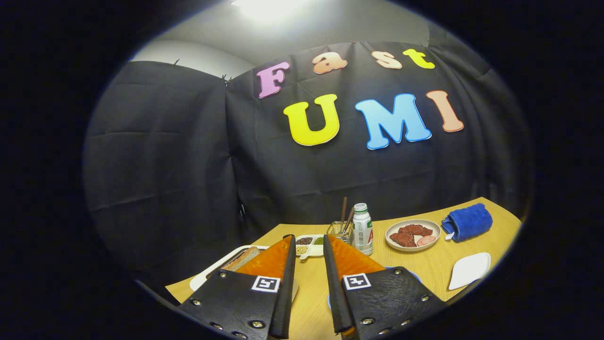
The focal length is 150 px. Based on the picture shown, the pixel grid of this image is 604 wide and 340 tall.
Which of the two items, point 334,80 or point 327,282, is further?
point 334,80

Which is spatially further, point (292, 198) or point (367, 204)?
point (292, 198)

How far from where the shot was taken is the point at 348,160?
2.507ft

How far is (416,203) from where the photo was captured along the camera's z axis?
2.089 ft

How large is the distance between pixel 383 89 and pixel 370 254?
0.887m

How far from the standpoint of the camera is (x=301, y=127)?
83.8 centimetres

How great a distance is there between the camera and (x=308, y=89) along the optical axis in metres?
0.806

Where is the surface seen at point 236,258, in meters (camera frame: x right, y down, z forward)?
(-0.156, 0.209, 0.270)

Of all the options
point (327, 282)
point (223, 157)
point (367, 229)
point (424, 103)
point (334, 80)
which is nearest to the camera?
point (327, 282)

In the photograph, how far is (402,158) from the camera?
0.657m

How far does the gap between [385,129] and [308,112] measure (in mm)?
436

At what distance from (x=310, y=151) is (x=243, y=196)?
59.0 centimetres

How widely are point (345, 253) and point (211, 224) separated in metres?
0.945

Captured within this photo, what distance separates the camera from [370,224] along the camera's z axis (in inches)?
15.65

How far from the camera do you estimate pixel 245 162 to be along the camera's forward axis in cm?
95.7

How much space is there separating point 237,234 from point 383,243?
0.907m

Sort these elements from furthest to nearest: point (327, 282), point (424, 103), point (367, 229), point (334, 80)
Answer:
1. point (334, 80)
2. point (424, 103)
3. point (367, 229)
4. point (327, 282)

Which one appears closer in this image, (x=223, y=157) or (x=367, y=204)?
(x=367, y=204)

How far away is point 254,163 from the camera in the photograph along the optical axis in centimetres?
93.1

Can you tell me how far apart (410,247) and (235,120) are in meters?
1.247

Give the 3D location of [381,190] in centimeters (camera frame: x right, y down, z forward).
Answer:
(37.7, 8.4, 71.1)

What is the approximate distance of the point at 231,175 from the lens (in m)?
0.984

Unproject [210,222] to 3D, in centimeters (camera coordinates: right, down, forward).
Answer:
(-58.2, 32.5, 77.0)
